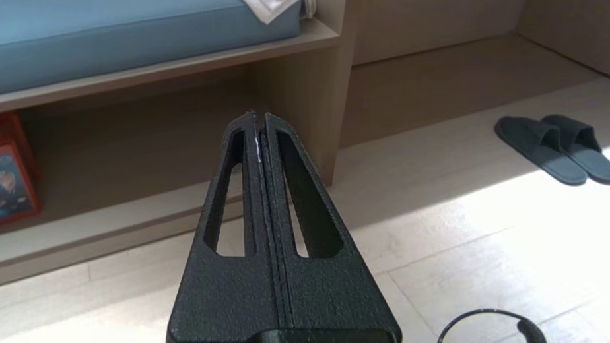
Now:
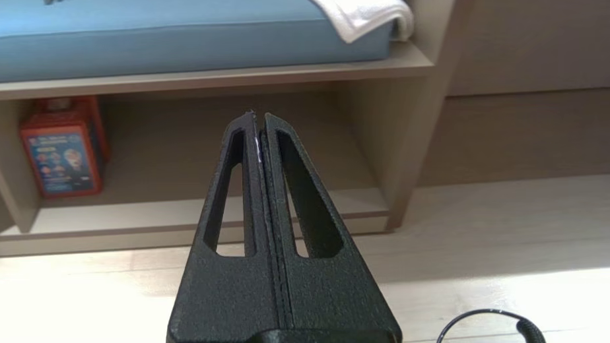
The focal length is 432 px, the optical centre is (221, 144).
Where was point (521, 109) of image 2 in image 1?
[404, 69]
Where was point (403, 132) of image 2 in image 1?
[320, 101]
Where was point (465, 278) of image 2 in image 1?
[391, 219]
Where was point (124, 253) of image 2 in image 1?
[77, 267]
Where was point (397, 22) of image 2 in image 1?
[303, 1]
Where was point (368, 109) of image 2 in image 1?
[284, 86]
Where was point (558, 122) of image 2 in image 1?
[433, 76]
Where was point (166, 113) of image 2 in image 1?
[89, 121]
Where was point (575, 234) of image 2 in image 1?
[465, 164]
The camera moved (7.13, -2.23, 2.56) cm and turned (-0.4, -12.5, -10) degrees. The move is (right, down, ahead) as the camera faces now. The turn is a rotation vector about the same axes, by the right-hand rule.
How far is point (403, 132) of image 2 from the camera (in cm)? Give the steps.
Match in image 1: (320, 101)
Lens distortion: small
Without the rotation = (320, 101) rotated by (0.4, 12.5, 10) degrees = (433, 122)
Shift in x = 433 - 403 = 30 px
Pixels from centre = 433 - 221 = 212 px
Depth = (focal length * move right - pixels from centre * move ahead) / shift = (432 * 7.13 - 212 * 2.56) / 30 = (3080.16 - 542.72) / 30 = 2537.44 / 30 = 84.6 cm
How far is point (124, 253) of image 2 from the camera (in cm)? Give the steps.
Match in image 1: (77, 267)
Lens distortion: small
Without the rotation = (77, 267) rotated by (0.4, 12.5, 10) degrees = (158, 240)
Shift in x = 158 - 124 = 34 px
Pixels from centre = 158 - 221 = -63 px
Depth = (focal length * move right - pixels from centre * move ahead) / shift = (432 * 7.13 - (-63) * 2.56) / 34 = (3080.16 - (-161.28)) / 34 = 3241.44 / 34 = 95.3 cm
